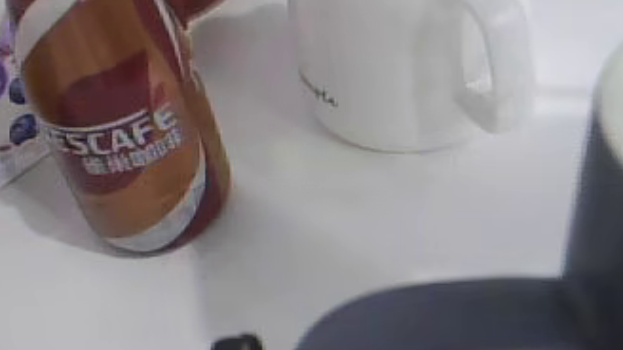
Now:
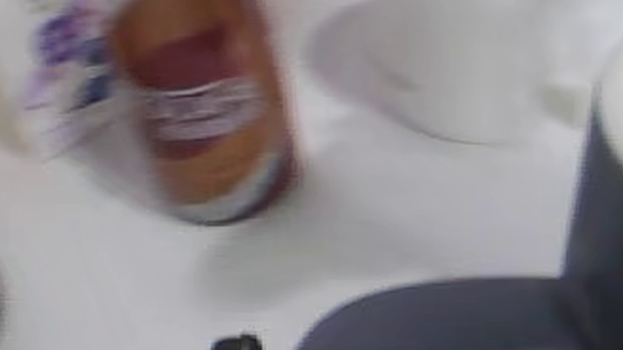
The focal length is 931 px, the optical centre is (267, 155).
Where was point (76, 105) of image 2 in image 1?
[5, 146]
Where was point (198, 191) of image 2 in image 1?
[129, 222]
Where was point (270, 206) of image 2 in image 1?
[203, 232]
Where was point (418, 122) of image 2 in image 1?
[349, 137]
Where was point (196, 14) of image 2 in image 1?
[111, 47]
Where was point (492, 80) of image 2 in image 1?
[416, 91]
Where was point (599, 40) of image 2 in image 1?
[512, 45]
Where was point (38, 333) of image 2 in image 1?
out of view
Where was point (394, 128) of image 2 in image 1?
[326, 144]
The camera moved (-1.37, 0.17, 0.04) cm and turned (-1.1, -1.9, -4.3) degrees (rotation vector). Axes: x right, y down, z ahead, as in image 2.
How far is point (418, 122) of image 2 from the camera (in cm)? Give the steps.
Same point in image 1: (349, 137)
Lens distortion: small
With the camera's turn undone = (349, 137) rotated by (1.1, 1.9, 4.3) degrees = (382, 126)
Parallax in x = 382 - 418 = -36 px
Pixels from centre = 382 - 267 = 115 px
Depth = (focal length * move right - pixels from centre * move ahead) / parallax = (931 * (-1.37) - 115 * 0.04) / (-36) = (-1275.47 - 4.6) / (-36) = -1280.07 / (-36) = 35.6 cm
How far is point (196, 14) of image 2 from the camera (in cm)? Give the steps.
Same point in image 1: (111, 47)
Lens distortion: small
With the camera's turn undone = (111, 47) rotated by (1.1, 1.9, 4.3) degrees = (151, 19)
Parallax in x = 151 - 196 = -45 px
Pixels from centre = 151 - 267 = -116 px
Depth = (focal length * move right - pixels from centre * move ahead) / parallax = (931 * (-1.37) - (-116) * 0.04) / (-45) = (-1275.47 - (-4.64)) / (-45) = -1270.83 / (-45) = 28.2 cm
